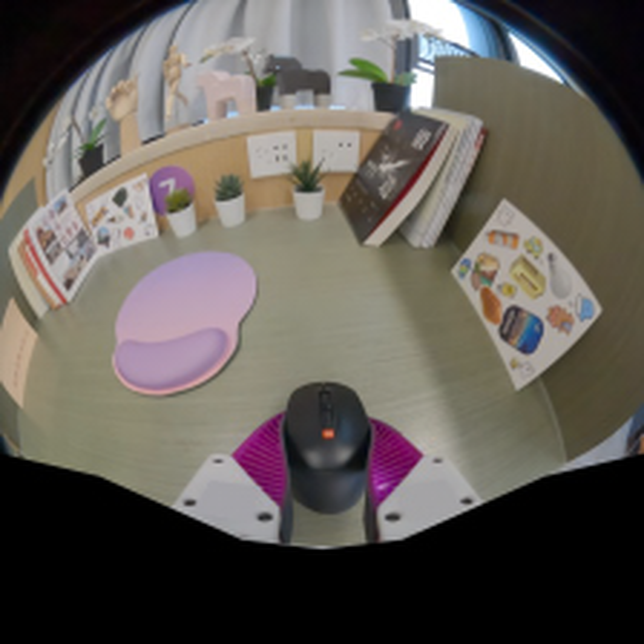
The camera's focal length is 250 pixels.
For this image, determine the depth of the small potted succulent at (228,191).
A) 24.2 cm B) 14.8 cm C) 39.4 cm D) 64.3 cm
C) 39.4 cm
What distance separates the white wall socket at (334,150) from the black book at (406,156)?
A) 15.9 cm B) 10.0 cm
A) 15.9 cm
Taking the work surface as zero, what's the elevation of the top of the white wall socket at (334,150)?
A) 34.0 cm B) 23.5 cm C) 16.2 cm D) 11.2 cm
C) 16.2 cm
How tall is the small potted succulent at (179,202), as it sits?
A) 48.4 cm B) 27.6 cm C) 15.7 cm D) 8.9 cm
D) 8.9 cm
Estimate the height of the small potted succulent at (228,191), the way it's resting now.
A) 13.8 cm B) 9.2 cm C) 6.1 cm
B) 9.2 cm
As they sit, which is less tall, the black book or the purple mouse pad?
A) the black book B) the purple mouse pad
B) the purple mouse pad
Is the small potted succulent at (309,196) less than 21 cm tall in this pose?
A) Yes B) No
A) Yes
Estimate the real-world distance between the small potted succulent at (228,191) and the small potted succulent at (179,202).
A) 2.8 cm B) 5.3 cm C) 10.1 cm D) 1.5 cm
C) 10.1 cm
